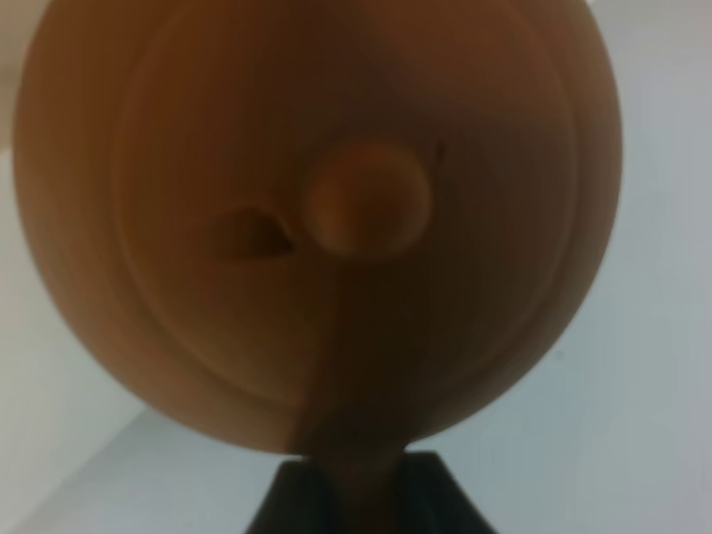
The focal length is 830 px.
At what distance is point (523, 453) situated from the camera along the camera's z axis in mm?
424

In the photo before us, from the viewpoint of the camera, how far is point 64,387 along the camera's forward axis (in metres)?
0.369

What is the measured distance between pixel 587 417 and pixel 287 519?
345 millimetres

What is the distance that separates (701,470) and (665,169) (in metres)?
0.148

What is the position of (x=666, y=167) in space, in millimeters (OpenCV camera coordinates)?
(138, -44, 377)

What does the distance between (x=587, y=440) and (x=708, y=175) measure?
0.139m

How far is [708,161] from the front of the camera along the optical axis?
0.373 metres

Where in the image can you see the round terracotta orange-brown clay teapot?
(311, 161)

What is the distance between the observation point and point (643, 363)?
407 millimetres

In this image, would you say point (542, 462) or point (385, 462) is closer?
point (385, 462)

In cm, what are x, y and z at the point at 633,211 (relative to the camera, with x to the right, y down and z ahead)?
(12.7, -2.5, 38.7)

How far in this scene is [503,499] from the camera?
0.430 m

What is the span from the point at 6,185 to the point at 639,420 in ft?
1.019

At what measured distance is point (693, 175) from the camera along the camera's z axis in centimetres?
37.6

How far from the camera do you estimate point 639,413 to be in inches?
16.14

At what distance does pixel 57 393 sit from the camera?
37.0 centimetres
